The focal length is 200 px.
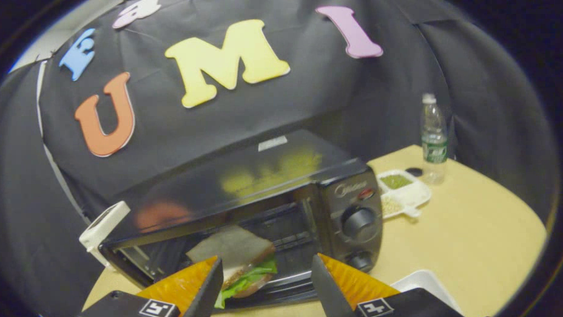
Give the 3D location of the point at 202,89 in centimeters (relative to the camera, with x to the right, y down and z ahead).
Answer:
(-22.7, -24.0, 51.3)

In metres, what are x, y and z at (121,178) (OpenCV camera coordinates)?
(-0.572, 0.060, 0.519)

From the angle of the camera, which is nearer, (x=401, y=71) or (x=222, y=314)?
(x=222, y=314)

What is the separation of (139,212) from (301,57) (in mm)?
609

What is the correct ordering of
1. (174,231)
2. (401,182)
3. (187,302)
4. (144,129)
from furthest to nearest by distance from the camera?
(144,129) → (401,182) → (174,231) → (187,302)

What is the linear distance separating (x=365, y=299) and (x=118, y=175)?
77.2 cm

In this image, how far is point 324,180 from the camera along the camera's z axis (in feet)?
0.534

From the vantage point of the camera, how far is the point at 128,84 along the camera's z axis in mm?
451

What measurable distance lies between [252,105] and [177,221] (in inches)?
17.89

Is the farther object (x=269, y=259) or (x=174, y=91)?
(x=174, y=91)

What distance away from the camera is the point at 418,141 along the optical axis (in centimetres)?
63.1

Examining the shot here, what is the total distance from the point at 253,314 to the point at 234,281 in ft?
0.256

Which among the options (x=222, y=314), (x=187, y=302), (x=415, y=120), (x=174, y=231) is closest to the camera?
(x=187, y=302)

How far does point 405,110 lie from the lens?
597mm

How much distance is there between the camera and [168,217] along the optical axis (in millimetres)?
182

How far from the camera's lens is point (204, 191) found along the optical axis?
22.5 centimetres

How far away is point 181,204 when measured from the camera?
0.687 ft

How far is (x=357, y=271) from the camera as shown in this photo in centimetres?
10.3

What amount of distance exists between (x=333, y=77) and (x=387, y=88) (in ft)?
0.689

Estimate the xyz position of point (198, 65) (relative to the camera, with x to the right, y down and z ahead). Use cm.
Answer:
(-24.0, -33.3, 49.5)

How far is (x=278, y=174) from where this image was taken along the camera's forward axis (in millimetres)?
205

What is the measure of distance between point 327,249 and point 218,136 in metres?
0.472
